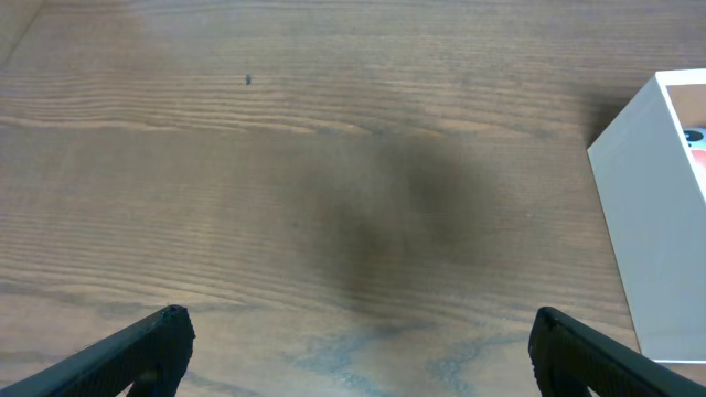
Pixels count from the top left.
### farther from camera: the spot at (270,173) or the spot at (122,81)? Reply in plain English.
It would be the spot at (122,81).

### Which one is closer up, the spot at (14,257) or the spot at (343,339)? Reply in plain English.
The nearer one is the spot at (343,339).

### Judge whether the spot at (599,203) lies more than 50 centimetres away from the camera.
No

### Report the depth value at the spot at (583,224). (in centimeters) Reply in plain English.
Approximately 31.1 centimetres.

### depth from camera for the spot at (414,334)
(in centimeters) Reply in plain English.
Looks like 29.0 centimetres.

